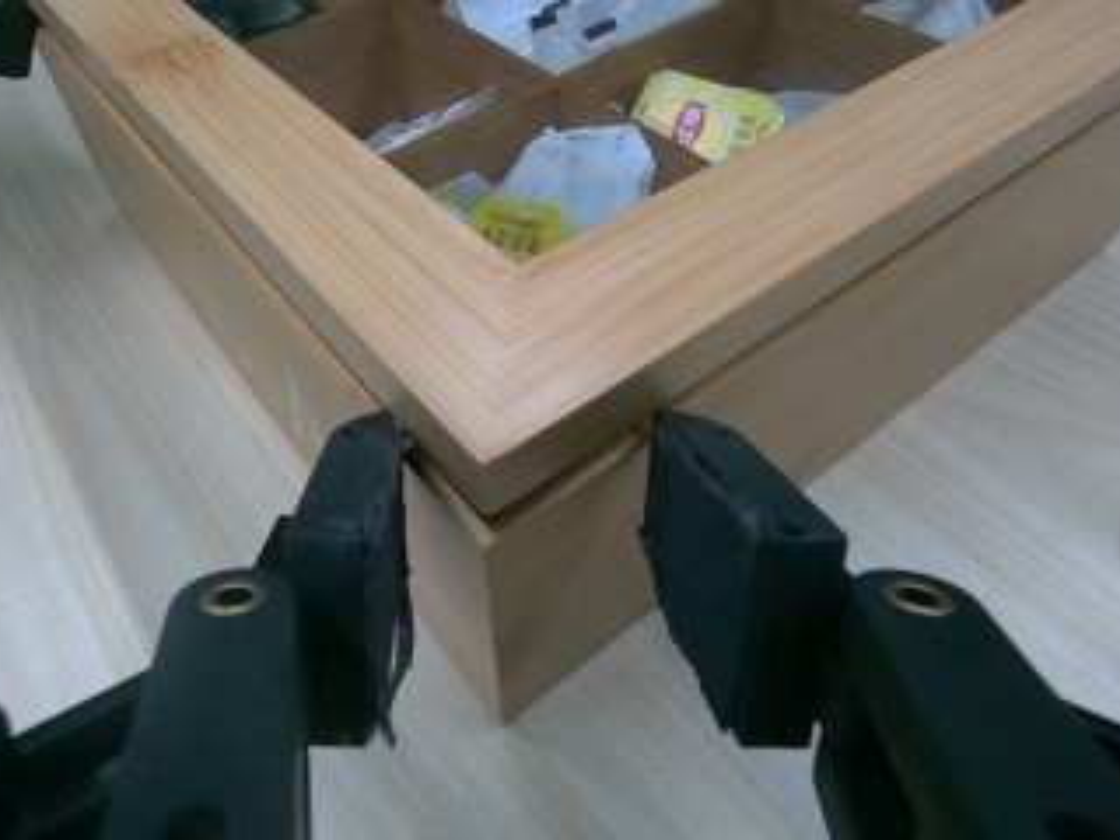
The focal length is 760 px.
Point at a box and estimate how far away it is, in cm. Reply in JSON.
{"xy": [768, 306], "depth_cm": 10.1}
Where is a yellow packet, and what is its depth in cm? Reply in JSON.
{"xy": [715, 117], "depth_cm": 17.2}
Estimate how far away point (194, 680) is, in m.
0.056
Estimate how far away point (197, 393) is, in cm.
21.8
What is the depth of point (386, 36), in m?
0.207
